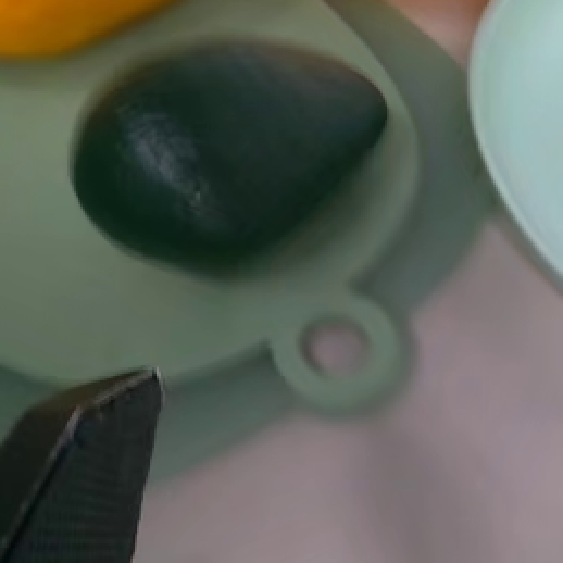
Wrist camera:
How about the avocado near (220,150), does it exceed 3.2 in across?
No.
